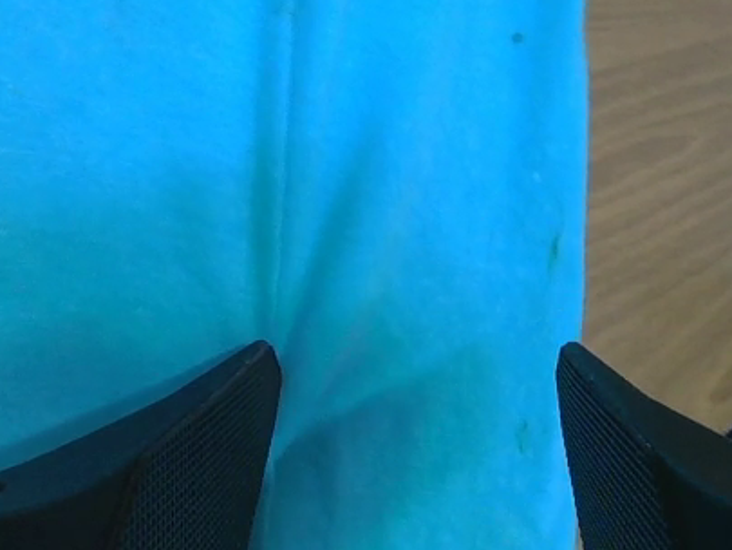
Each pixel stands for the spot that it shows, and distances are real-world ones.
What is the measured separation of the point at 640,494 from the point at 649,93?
0.582 feet

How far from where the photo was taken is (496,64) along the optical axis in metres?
0.186

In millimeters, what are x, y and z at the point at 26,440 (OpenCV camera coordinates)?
(-61, 30, 133)

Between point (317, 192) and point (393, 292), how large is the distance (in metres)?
0.030

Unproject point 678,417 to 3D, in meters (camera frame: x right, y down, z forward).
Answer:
(0.045, 0.021, 0.098)

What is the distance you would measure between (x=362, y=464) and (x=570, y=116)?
11.2 centimetres

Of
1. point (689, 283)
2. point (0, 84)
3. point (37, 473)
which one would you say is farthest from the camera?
point (689, 283)

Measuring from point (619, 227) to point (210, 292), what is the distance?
0.135 metres

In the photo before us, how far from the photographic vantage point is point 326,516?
16.4 cm

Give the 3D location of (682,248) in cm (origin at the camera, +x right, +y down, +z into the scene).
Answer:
(11.2, -0.9, 24.0)

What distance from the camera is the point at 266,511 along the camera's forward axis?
0.157 m

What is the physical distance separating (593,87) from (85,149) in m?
0.147

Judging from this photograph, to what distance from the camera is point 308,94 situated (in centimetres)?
15.8

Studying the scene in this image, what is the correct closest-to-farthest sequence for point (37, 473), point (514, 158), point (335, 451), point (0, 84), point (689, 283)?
point (37, 473)
point (0, 84)
point (335, 451)
point (514, 158)
point (689, 283)

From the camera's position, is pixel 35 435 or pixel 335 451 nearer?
pixel 35 435

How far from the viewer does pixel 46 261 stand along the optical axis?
0.134m

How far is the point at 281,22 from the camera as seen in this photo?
15.4cm

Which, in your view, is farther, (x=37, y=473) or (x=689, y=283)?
(x=689, y=283)

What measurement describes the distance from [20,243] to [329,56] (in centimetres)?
7.4

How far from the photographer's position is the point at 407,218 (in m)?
0.171

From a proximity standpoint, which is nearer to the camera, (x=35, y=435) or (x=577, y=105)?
(x=35, y=435)

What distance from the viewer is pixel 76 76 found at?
0.441 ft

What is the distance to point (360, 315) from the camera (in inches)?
6.52
